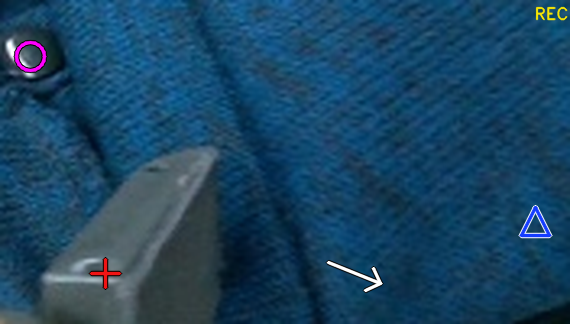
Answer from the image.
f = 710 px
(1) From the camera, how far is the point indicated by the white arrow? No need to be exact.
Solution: approximately 12cm
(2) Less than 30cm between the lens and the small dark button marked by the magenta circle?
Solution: yes
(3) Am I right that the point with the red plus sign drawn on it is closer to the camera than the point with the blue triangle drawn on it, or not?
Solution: yes
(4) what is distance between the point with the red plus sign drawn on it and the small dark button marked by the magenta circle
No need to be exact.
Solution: approximately 9cm
